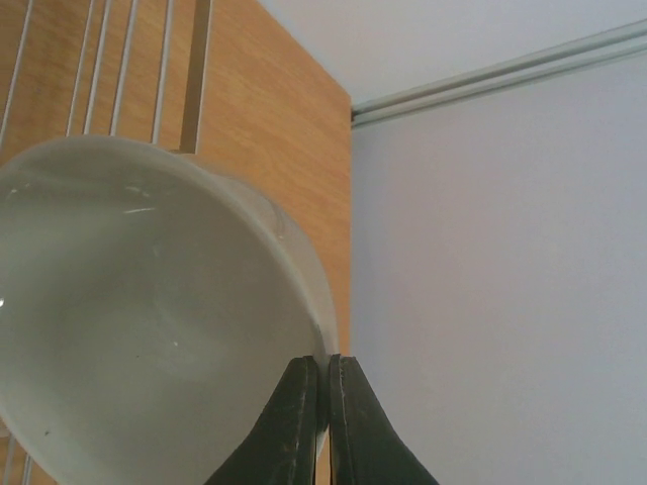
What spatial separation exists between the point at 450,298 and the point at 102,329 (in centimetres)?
48.3

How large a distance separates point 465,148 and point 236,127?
1.151ft

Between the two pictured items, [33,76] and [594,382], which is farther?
[594,382]

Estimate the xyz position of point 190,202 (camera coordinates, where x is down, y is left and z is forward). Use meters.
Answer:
(-0.014, 0.048, 0.147)

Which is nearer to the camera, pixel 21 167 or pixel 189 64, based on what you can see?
pixel 21 167

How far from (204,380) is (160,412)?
0.064 feet

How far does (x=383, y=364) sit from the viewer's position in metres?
0.582

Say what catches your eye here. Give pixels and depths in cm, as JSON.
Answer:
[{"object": "pale beige bowl", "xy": [142, 323], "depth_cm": 15.9}, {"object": "table", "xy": [303, 121], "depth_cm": 50.8}, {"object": "grey walls", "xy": [505, 253], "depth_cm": 52.7}]

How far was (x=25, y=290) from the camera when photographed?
0.424 ft

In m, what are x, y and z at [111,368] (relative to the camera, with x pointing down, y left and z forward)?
(0.048, 0.078, 0.148)

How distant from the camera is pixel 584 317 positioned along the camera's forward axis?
46.9 cm

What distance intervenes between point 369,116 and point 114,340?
0.593 meters

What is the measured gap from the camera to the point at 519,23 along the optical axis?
1.544 ft

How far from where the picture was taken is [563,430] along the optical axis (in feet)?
1.508

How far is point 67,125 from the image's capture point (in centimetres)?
25.5

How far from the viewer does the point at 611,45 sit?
0.489 m

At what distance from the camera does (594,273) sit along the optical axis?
0.472 meters

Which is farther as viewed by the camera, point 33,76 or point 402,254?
point 402,254
